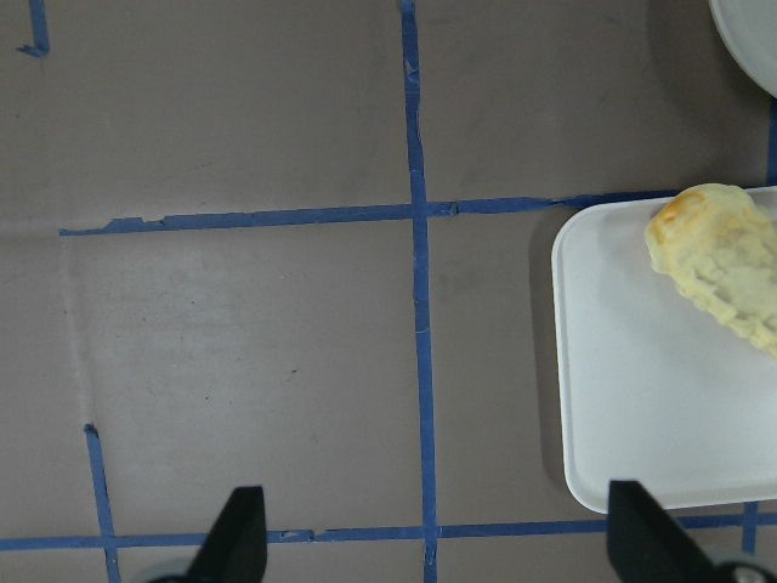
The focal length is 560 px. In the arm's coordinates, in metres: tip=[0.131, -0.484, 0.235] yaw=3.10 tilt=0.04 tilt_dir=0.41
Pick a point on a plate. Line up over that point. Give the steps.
Plate: pixel (670, 397)
Spot straight below the gripper: (420, 337)
Error right in the image ≈ 0.177 m
Error up in the image ≈ -0.045 m
Image right, in the arm's axes = (cos(yaw), sin(yaw)) = (cos(3.10), sin(3.10)) = (-0.999, 0.042)
Image up, in the arm's axes = (-sin(yaw), cos(yaw)) = (-0.042, -0.999)
Move = error right × image right + error up × image up = 0.177 × (-0.999, 0.042) + (-0.045) × (-0.042, -0.999) = (-0.175, 0.052) m
Target = tip + move = (0.131, -0.484) + (-0.175, 0.052) = (-0.044, -0.432) m
Length of the move = √((-0.175)² + 0.052²) = 0.183 m
Already lined up (within 0.02 m)? 0.183 ≥ 0.02, so no
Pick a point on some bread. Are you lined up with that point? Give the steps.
Bread: pixel (710, 239)
Spot straight below the gripper: (420, 337)
Error right in the image ≈ 0.174 m
Error up in the image ≈ 0.068 m
Image right, in the arm's axes = (cos(yaw), sin(yaw)) = (cos(3.10), sin(3.10)) = (-0.999, 0.042)
Image up, in the arm's axes = (-sin(yaw), cos(yaw)) = (-0.042, -0.999)
Move = error right × image right + error up × image up = 0.174 × (-0.999, 0.042) + 0.068 × (-0.042, -0.999) = (-0.177, -0.061) m
Target = tip + move = (0.131, -0.484) + (-0.177, -0.061) = (-0.046, -0.545) m
Length of the move = √((-0.177)² + (-0.061)²) = 0.187 m
Lined up (within 0.02 m)? 0.187 ≥ 0.02, so no
